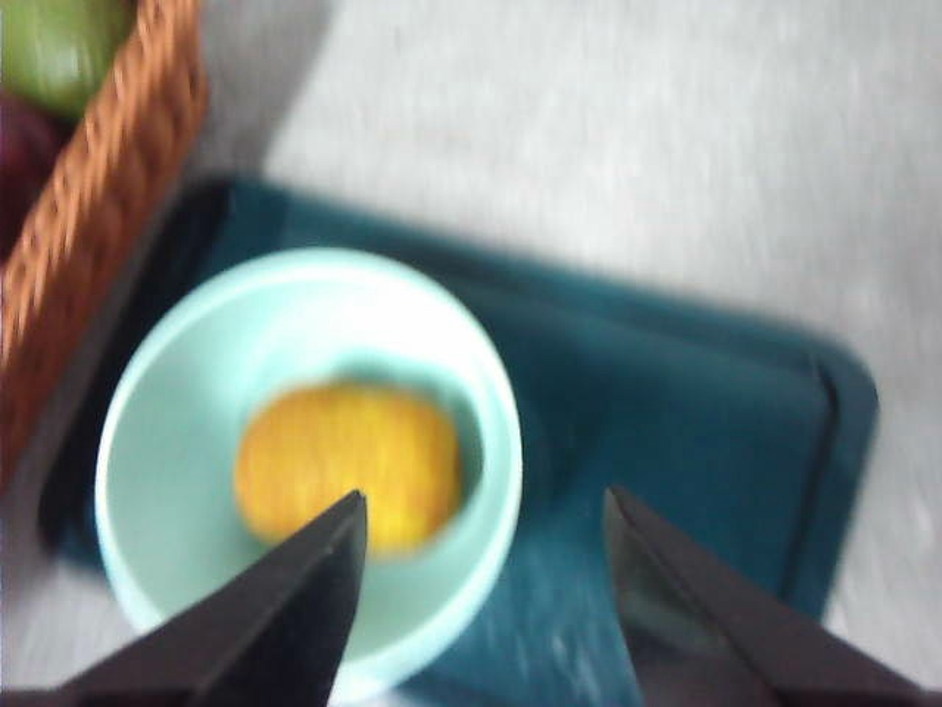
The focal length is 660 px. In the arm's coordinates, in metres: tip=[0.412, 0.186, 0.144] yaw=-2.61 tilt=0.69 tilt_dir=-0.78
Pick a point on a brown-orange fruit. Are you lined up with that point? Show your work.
Brown-orange fruit: at (345, 464)
Where the gripper would land if lowered vertically: (546, 530)
Gap right in the image ≈ -0.053 m
Gap up in the image ≈ 0.017 m
Image right, in the arm's axes = (cos(yaw), sin(yaw)) = (cos(-2.61), sin(-2.61)) = (-0.862, -0.507)
Image up, in the arm's axes = (-sin(yaw), cos(yaw)) = (0.507, -0.862)
Move = gap right × image right + gap up × image up = -0.053 × (-0.862, -0.507) + 0.017 × (0.507, -0.862) = (0.054, 0.012) m
Goal = tip + move = (0.412, 0.186) + (0.054, 0.012) = (0.466, 0.198) m
Distance to move = √(0.054² + 0.012²) = 0.055 m
Lined up (within 0.02 m)? 0.055 ≥ 0.02, so no
